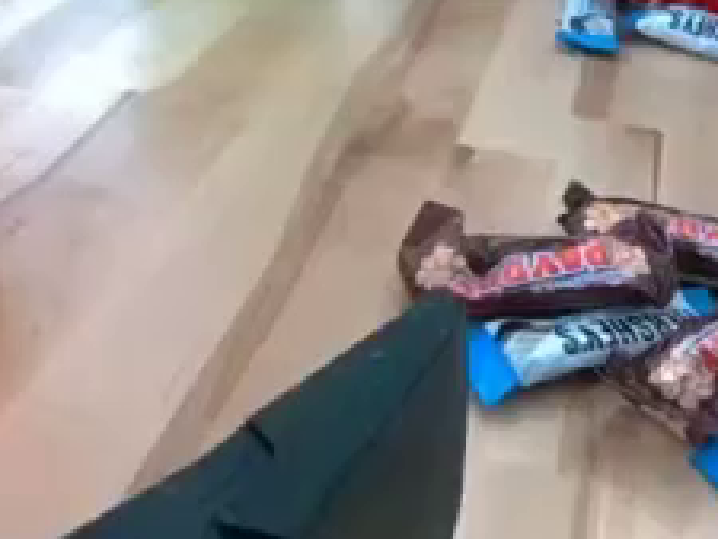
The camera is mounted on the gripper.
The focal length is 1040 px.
Query: In the actual world, the spot at 55,508 is how far from the spot at 531,499? No need to be exact.
Result: 12 centimetres.
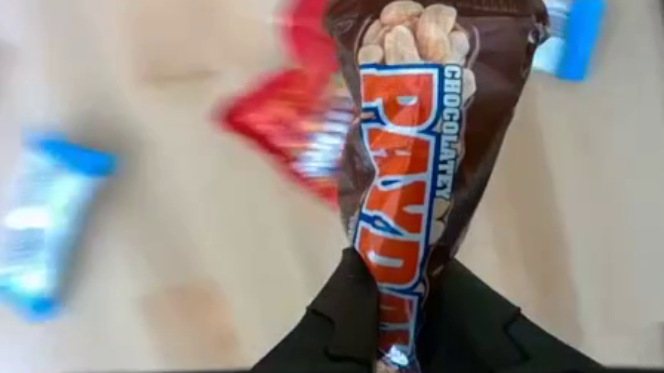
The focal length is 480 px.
Query: In the actual world, the spot at 119,167 is how far from the spot at 543,273? No need to be exact.
Result: 21 centimetres.
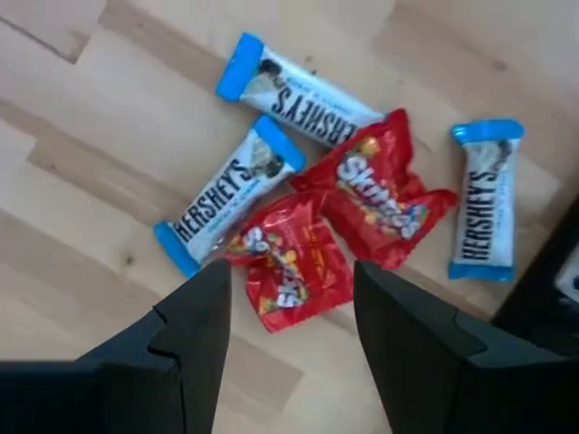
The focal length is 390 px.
Query: In the actual world, the spot at 508,245 is how far from the spot at 275,267? No need to be exact.
Result: 13 centimetres.
